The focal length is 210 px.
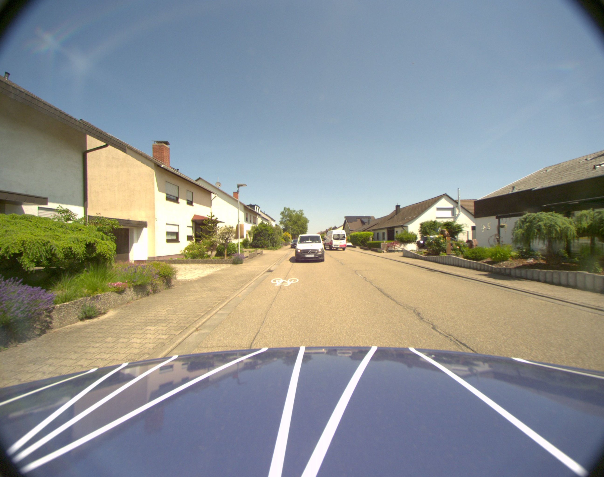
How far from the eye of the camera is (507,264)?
9452 mm

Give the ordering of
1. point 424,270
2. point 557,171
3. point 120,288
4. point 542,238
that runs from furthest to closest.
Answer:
point 557,171 → point 424,270 → point 542,238 → point 120,288

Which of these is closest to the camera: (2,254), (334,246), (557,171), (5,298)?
(5,298)

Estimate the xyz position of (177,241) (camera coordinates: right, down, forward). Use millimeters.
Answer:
(-9024, 70, 15217)

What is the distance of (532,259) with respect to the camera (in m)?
9.92

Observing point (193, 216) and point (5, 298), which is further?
point (193, 216)

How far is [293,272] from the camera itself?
10.5m

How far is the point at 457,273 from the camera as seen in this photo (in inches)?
382

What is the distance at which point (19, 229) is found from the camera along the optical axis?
16.4ft

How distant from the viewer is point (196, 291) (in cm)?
674

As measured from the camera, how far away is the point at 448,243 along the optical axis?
14.0 metres

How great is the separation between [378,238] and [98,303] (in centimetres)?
3831

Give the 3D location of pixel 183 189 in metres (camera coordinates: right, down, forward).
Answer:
(-8.94, -3.83, 15.91)

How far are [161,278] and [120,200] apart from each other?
34.1 feet

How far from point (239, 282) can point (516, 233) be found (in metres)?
10.5

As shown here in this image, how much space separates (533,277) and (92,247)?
12961mm

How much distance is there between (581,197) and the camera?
9.70m

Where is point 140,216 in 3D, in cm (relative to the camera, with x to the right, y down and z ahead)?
(-983, -145, 1280)

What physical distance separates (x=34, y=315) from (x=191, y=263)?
988 centimetres

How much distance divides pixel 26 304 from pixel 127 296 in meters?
1.95

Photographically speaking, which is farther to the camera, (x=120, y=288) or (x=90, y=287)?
(x=120, y=288)

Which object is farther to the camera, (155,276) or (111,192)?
(111,192)

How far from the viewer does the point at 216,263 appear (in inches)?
496
